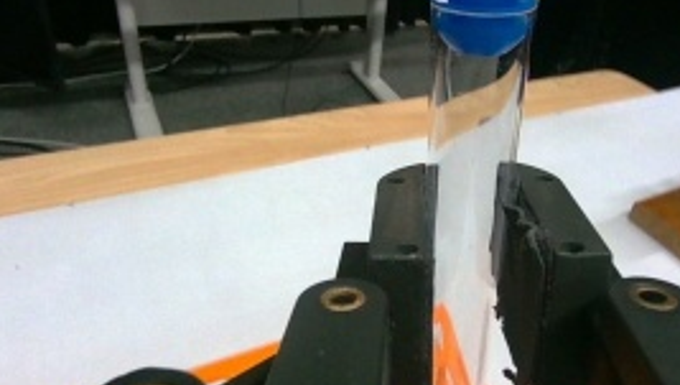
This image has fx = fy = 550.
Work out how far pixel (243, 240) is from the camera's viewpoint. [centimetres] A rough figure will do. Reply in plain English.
Along the camera's viewing axis, pixel (243, 240) is 33 cm out.
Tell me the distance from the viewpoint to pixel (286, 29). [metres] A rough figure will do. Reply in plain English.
In camera coordinates, pixel (286, 29) has a depth of 2.27 m.
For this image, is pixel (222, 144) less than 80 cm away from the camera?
Yes
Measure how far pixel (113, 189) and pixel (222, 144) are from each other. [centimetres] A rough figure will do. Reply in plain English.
As the crow flies, pixel (113, 189) to pixel (222, 144) is 9 cm.
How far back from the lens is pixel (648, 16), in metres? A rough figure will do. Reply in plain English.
The z-distance from the camera to pixel (648, 16) is 1.19 m.
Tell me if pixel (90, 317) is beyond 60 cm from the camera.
No
